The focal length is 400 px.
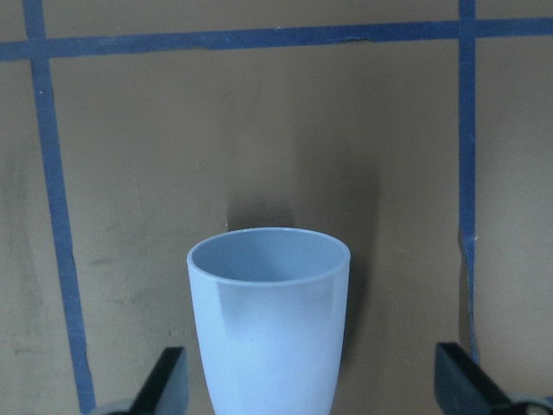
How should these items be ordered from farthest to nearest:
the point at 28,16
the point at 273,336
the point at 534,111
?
the point at 534,111, the point at 28,16, the point at 273,336

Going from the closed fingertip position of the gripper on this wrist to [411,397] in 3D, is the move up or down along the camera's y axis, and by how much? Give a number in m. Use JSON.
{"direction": "down", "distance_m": 0.063}

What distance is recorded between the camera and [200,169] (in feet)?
0.749

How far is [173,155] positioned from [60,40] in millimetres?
84

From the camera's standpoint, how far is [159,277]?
0.236 meters

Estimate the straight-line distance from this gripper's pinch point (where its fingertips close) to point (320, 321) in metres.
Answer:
0.020

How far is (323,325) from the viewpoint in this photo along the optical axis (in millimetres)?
180

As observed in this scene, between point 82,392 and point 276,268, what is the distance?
0.465 feet

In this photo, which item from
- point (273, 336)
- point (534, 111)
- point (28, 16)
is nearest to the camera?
point (273, 336)

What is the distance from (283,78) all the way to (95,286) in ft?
0.530

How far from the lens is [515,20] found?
227mm

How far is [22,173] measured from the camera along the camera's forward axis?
0.222 meters

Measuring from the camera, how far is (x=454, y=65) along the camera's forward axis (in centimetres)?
22.9

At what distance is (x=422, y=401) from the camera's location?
0.259 m

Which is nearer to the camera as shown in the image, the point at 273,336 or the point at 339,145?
the point at 273,336

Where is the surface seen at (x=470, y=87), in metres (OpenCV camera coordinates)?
(0.111, -0.070, 0.231)

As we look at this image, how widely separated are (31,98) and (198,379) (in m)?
0.187

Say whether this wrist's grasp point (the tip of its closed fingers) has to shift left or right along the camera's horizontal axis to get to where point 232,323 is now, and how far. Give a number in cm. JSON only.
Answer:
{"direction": "left", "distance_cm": 3.2}

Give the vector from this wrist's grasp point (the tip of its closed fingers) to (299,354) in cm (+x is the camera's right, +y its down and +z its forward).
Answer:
(-0.3, 0.7, 1.9)

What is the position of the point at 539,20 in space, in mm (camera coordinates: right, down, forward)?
(150, -108, 228)

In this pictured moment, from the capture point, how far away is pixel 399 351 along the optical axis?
9.95 inches

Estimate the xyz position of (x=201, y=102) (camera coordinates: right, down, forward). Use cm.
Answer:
(-4.2, -5.9, 22.3)

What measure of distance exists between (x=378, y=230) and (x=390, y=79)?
87 millimetres

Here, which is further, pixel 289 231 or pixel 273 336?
pixel 289 231

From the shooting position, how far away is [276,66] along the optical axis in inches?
8.76

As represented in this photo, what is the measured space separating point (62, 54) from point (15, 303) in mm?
144

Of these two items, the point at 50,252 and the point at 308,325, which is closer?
the point at 308,325
